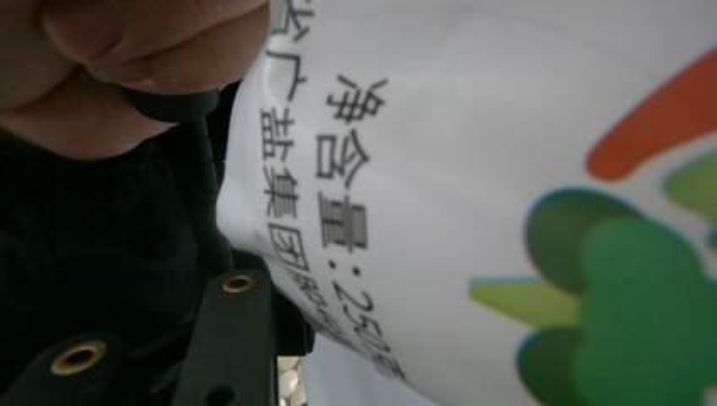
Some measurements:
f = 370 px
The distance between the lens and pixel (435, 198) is 2.1 inches.
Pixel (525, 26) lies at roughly 1.9 inches from the camera.
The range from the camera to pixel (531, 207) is 1.9 inches.
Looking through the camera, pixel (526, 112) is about 1.9 inches away.
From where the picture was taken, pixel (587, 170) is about 1.8 inches away.
